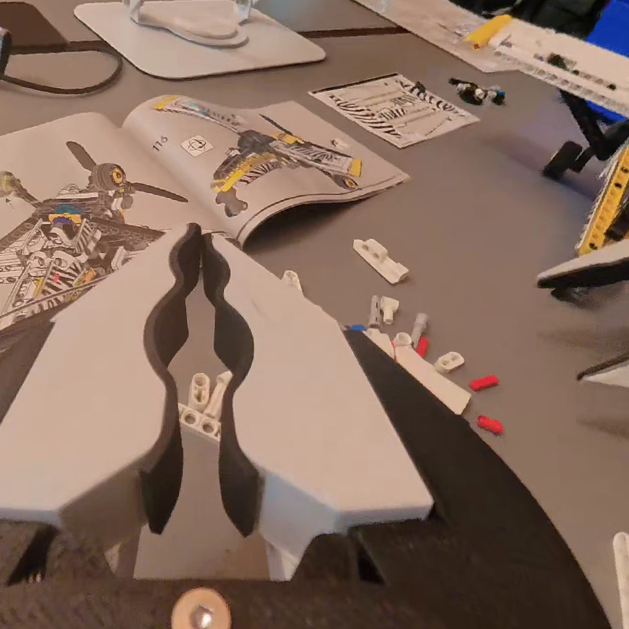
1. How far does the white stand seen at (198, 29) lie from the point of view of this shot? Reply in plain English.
The white stand seen at (198, 29) lies at roughly 451 mm from the camera.
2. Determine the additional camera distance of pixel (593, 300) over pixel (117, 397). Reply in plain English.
Measured from the camera, pixel (593, 300) sits behind pixel (117, 397) by 279 mm.
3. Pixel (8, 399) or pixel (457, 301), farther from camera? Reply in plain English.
Of pixel (8, 399) and pixel (457, 301), the more distant from the viewpoint is pixel (457, 301).
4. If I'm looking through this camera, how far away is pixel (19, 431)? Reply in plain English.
Pixel (19, 431) lies at roughly 68 mm from the camera.
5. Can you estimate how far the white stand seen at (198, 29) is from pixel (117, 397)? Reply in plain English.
In the real scene, pixel (117, 397) and the white stand seen at (198, 29) are separated by 481 mm, point to point.
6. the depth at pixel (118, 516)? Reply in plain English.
Pixel (118, 516) appears at a camera distance of 65 mm.
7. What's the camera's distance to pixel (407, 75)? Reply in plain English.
The z-distance from the camera to pixel (407, 75) is 553 mm.
